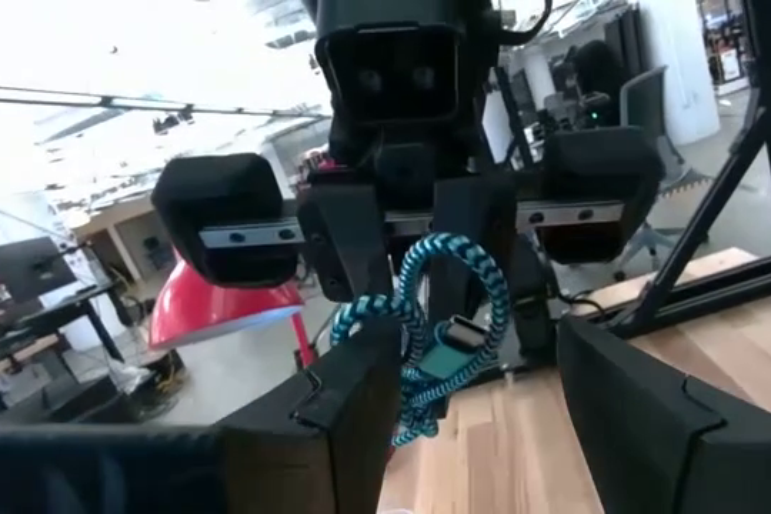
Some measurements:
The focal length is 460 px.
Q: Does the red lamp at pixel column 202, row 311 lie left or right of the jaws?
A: left
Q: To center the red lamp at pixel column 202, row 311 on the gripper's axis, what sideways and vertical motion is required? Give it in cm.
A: left: 19.7; down: 9.9
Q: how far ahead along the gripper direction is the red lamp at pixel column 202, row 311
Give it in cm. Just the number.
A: 21.7
